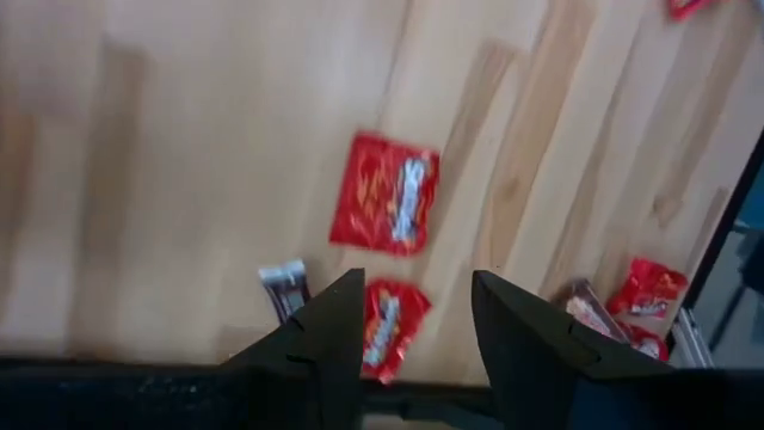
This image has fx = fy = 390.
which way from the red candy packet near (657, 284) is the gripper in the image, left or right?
Left
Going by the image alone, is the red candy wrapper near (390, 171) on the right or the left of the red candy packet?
Left
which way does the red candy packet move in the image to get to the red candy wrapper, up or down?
Up
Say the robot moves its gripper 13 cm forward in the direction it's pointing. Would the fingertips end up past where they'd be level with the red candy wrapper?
No
